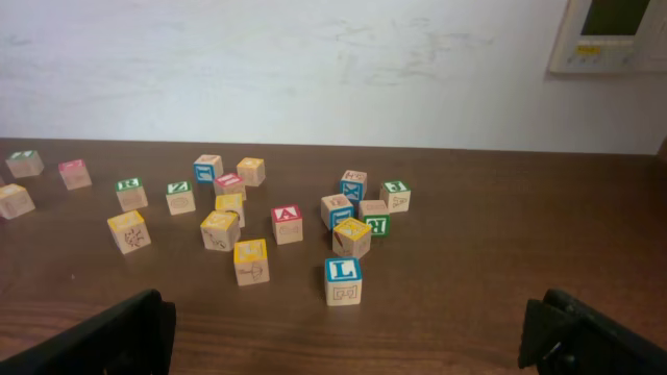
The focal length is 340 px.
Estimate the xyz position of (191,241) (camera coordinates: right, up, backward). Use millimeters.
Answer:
(-158, -62, -382)

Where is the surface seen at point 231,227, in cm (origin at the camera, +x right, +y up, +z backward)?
(-10.6, -4.4, -36.3)

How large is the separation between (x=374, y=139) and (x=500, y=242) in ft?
0.995

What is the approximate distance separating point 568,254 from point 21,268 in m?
0.580

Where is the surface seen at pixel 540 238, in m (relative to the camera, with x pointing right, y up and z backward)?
(0.248, -0.061, -0.398)

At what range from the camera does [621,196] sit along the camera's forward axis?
1.587 ft

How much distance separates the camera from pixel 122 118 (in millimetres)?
619

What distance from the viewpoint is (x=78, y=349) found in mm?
61

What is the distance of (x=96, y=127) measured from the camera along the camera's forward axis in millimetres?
631

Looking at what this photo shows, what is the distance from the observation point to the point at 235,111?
60.6cm

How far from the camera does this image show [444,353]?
265 millimetres

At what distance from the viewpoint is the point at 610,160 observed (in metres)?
0.591

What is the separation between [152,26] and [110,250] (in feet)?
1.217

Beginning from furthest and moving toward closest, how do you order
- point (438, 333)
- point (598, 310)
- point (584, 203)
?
point (584, 203), point (598, 310), point (438, 333)

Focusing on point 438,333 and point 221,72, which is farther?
point 221,72

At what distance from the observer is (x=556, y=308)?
79 mm

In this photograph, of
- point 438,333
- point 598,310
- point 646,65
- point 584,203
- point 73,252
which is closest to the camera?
point 438,333

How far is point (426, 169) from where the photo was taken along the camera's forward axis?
0.552 metres

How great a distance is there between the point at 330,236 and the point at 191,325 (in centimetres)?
17.1

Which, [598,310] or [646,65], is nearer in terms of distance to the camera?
[598,310]

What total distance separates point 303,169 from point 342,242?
0.719 feet

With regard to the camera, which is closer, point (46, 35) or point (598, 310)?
point (598, 310)

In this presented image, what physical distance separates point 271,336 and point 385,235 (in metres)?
0.174
